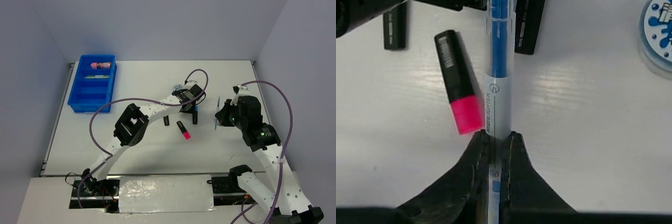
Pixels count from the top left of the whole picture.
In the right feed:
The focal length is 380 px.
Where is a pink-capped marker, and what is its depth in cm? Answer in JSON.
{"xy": [457, 93], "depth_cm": 36.7}
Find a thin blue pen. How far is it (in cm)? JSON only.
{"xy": [497, 37], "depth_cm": 12.2}
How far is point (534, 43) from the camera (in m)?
0.35
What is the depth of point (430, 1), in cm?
30.9
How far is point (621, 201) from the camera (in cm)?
32.8
